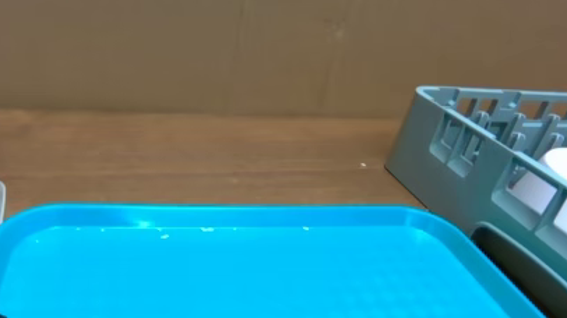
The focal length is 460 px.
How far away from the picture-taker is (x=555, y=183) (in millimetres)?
385

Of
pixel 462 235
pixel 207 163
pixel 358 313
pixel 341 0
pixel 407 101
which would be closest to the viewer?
pixel 358 313

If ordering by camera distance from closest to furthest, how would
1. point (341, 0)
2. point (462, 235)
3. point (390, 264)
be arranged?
1. point (390, 264)
2. point (462, 235)
3. point (341, 0)

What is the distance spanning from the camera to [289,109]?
0.674 meters

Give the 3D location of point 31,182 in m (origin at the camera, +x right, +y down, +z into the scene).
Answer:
(-0.242, 0.022, 0.411)

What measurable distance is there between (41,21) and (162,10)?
5.59 inches

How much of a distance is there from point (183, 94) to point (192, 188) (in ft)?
0.650

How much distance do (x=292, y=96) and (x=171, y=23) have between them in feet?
0.662

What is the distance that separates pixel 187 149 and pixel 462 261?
309 mm

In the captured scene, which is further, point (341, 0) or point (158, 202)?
point (341, 0)

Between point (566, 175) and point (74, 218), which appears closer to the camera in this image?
point (74, 218)

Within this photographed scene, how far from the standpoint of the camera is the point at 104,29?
535 millimetres

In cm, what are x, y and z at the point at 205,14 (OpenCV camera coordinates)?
(-9.8, -18.1, 56.9)

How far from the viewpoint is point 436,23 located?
2.266 feet

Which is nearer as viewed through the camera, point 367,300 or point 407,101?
point 367,300

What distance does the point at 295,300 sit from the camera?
0.341 meters

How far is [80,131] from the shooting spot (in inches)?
20.32

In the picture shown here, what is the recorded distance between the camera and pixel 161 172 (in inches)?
18.58

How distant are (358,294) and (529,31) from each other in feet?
1.947

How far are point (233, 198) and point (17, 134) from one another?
10.22 inches

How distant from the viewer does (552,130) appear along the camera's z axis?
1.965 feet

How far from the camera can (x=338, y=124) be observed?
67.8 cm

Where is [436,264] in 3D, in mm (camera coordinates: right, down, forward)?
(136, 95, 418)
